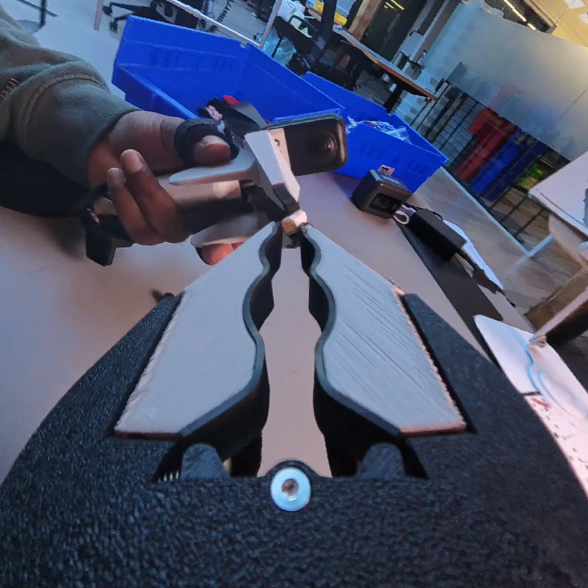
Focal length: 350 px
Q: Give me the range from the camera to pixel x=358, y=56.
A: Close to 308.8 cm.
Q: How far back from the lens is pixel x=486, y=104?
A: It's roughly 451.4 cm from the lens.
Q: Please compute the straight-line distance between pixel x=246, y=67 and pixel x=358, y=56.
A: Roughly 315.1 cm.
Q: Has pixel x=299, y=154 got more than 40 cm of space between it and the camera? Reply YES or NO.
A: NO
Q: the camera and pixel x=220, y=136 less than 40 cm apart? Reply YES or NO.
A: YES
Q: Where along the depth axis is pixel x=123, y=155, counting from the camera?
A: Roughly 20.3 cm.
